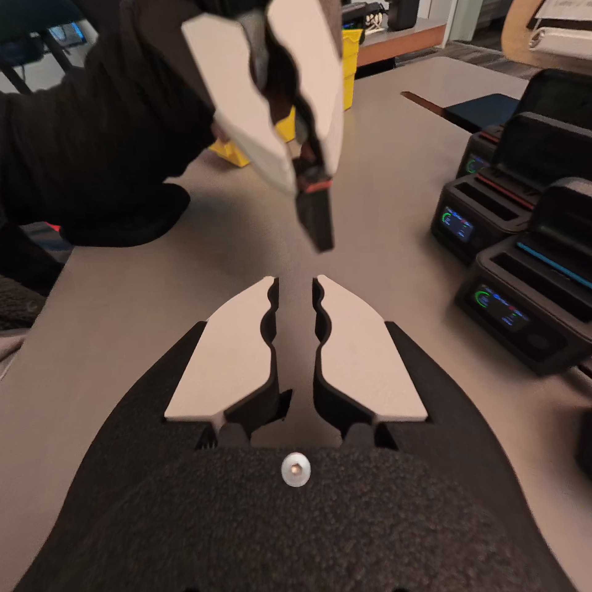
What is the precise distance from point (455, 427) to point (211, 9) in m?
0.201

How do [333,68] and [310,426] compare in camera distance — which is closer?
[333,68]

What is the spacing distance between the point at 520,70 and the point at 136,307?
354.8cm

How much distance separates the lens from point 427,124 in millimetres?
388

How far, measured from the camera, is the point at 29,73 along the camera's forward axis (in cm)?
241.3

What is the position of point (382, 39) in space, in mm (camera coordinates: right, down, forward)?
(190, -563, 545)

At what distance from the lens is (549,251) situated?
150mm

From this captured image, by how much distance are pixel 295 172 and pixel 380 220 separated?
0.556 feet

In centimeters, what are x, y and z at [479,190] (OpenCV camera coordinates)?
(14.8, -8.6, 20.1)

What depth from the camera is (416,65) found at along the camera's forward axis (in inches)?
22.29

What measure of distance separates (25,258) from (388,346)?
1.311 feet

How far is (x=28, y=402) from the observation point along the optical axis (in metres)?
0.210

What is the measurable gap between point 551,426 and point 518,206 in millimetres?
147

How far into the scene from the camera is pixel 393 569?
38 millimetres

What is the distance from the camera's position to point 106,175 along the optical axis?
10.83 inches

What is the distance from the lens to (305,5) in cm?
12.0

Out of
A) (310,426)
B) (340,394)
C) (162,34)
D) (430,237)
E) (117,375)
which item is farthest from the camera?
(430,237)

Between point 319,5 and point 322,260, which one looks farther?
point 322,260

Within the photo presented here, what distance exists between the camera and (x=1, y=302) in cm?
24.1

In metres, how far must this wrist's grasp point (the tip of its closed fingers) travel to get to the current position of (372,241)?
0.144

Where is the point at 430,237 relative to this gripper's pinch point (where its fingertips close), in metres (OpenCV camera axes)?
(0.133, -0.049, 0.101)

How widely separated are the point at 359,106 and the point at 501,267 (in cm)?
47.9

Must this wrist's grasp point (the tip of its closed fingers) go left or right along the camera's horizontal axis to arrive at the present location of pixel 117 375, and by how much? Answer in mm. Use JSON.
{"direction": "left", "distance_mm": 152}

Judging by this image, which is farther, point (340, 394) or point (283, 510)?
point (340, 394)

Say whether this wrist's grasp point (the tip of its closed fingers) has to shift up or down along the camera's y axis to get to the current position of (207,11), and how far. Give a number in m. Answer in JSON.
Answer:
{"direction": "up", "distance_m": 0.139}

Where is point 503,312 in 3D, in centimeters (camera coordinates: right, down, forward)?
(13.1, 1.0, 15.7)

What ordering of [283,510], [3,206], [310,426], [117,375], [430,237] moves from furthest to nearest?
[3,206] > [430,237] > [117,375] > [310,426] > [283,510]
